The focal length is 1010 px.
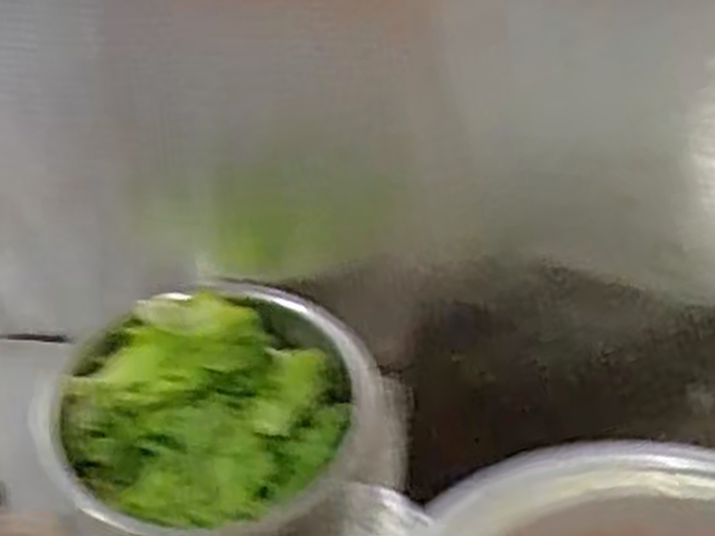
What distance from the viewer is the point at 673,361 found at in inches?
36.37

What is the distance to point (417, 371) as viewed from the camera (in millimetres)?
990

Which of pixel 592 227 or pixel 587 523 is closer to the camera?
pixel 587 523

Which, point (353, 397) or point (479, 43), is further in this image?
point (479, 43)

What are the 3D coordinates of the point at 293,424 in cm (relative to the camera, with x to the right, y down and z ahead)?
(-5.3, 12.8, 82.5)

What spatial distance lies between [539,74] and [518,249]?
7.02 inches

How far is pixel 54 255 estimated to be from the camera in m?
0.987

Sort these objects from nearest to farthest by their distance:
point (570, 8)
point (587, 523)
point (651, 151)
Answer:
1. point (587, 523)
2. point (651, 151)
3. point (570, 8)

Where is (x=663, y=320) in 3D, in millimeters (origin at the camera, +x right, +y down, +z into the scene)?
(255, 45, 902)

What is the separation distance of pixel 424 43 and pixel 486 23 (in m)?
0.075

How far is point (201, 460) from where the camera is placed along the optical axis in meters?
0.823

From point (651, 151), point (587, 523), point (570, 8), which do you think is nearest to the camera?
point (587, 523)

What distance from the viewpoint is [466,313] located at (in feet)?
3.076

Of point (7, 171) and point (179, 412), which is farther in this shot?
point (7, 171)

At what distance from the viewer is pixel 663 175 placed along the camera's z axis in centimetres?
80.9

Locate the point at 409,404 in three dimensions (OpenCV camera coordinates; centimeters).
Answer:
(4.9, 13.5, 101.3)

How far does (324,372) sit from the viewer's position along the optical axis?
0.862 m

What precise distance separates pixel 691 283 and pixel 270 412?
0.359 meters

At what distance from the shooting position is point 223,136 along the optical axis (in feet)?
3.139

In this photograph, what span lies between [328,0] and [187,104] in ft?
0.507

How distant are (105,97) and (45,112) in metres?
0.061

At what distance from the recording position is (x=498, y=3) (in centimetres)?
91.1

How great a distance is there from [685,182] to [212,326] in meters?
0.400
